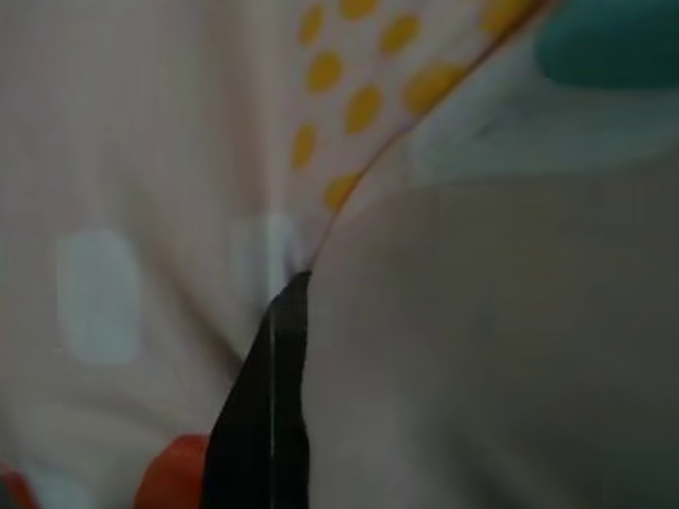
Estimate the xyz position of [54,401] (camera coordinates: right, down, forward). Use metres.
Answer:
(-0.046, 0.024, 0.109)

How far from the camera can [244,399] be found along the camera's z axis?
0.251 ft

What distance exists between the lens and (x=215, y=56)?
0.098 m

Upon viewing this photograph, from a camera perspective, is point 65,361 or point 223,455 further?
point 65,361

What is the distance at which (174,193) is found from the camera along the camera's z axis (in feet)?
0.332

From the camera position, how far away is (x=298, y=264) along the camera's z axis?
0.320 feet

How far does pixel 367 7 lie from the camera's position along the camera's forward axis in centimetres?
8.9

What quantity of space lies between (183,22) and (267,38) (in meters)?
0.013

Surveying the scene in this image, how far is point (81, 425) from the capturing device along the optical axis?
10.7 centimetres

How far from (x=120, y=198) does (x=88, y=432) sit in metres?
0.037

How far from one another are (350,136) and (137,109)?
0.108 ft

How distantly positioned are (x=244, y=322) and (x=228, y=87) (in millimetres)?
35

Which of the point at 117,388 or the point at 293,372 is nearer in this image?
the point at 293,372

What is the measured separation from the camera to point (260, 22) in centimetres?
9.6

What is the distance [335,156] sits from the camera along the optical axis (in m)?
0.095

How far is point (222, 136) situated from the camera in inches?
3.91

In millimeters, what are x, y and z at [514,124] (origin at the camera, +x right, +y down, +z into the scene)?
(20, -15, 79)

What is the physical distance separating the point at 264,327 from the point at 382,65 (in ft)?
0.121

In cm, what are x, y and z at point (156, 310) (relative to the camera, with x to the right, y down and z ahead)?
(-2.8, 0.8, 10.3)
